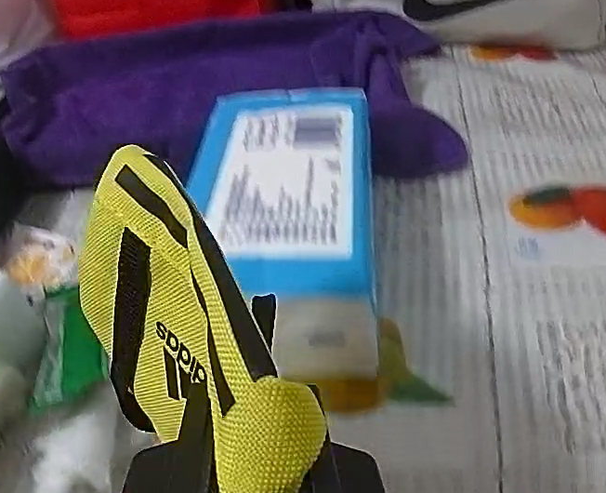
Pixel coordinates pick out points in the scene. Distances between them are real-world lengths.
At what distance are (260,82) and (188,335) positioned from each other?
380mm

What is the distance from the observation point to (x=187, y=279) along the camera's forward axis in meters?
0.120

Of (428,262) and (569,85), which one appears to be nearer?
(428,262)

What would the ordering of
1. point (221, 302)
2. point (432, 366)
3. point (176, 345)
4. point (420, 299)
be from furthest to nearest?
point (420, 299), point (432, 366), point (176, 345), point (221, 302)

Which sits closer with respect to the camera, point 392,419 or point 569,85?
point 392,419

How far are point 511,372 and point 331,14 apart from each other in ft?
1.218

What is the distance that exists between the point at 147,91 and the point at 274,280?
32.2cm

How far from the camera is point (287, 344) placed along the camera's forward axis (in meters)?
0.237

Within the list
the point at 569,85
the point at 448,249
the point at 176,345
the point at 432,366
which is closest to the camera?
the point at 176,345

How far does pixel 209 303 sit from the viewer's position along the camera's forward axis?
4.22 inches

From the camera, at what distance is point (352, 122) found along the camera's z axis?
29.8 centimetres

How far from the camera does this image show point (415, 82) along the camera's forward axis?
0.454 meters

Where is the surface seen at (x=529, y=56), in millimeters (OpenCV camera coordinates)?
(212, -175, 480)

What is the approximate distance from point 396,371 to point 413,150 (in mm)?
158

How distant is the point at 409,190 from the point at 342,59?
169 millimetres

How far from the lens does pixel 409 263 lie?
0.984ft

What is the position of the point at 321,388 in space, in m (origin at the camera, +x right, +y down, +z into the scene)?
(0.008, 0.062, 0.247)

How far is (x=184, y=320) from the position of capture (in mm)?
122

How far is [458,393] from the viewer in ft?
0.778

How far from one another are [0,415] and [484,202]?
28.8cm

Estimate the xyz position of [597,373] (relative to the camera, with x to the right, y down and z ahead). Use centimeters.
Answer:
(13.7, 5.7, 23.4)

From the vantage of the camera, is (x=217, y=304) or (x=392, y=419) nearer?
(x=217, y=304)

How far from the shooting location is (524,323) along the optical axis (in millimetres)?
261
